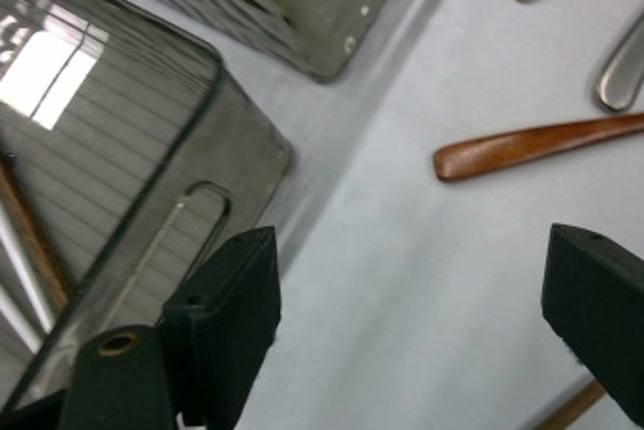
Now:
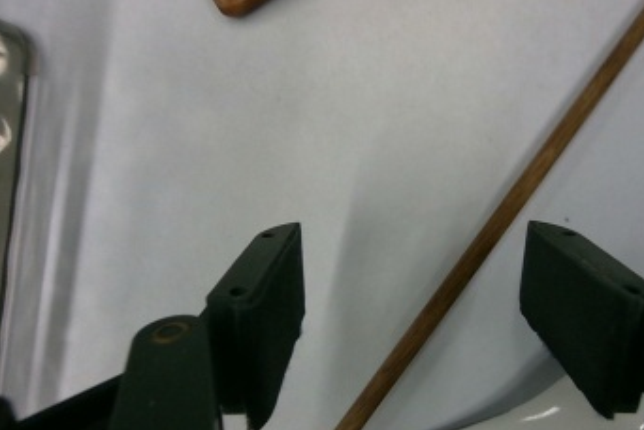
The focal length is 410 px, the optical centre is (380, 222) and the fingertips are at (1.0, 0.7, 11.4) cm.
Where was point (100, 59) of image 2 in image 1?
[336, 178]
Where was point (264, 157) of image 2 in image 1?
[433, 281]
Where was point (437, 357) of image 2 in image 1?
out of view
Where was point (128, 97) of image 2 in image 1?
[347, 209]
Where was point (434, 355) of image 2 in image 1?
out of view
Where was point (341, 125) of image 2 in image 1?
[498, 276]
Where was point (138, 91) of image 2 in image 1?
[355, 207]
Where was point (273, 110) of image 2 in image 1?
[451, 251]
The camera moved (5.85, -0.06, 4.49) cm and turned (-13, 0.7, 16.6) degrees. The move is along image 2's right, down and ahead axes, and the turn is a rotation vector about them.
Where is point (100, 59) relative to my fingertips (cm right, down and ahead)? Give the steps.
In image 1: (336, 178)
Lens distortion: small
Corrected for the turn = (336, 178) rotated by (13, -0.7, -16.6) degrees = (304, 97)
Shift in x = 304 - 100 = 204 px
Pixels from centre = 304 - 380 = -76 px
Depth = (focal length * move right - pixels from centre * move ahead) / shift = (410 * 5.85 - (-76) * 4.49) / 204 = (2398.5 - (-341.24)) / 204 = 2739.74 / 204 = 13.4 cm
Right of the camera = (x - centre x) * depth / focal length = (100 - 380) * 13.4 / 410 = -9.2 cm
Down from the camera = (y - centre y) * depth / focal length = (59 - 222) * 13.4 / 410 = -5.3 cm
Offset = (right, down, depth) - fingertips = (-9.2, -5.3, 13.4) - (1.0, 0.7, 11.4) = (-10.2, -6.0, 2.0) cm
Between the fingers? no
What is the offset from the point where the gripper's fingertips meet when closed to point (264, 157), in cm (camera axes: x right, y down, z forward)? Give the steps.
In image 1: (433, 281)
Lens distortion: small
Corrected for the turn = (433, 281) rotated by (13, -0.7, -16.6) degrees = (429, 172)
Shift in x = 429 - 264 = 165 px
Pixels from centre = 429 - 380 = 49 px
Depth = (focal length * move right - pixels from centre * move ahead) / shift = (410 * 5.85 - 49 * 4.49) / 165 = (2398.5 - 220.01) / 165 = 2178.49 / 165 = 13.2 cm
Right of the camera = (x - centre x) * depth / focal length = (264 - 380) * 13.2 / 410 = -3.7 cm
Down from the camera = (y - centre y) * depth / focal length = (157 - 222) * 13.2 / 410 = -2.1 cm
Offset = (right, down, depth) - fingertips = (-3.7, -2.1, 13.2) - (1.0, 0.7, 11.4) = (-4.7, -2.8, 1.8) cm
Between the fingers? no
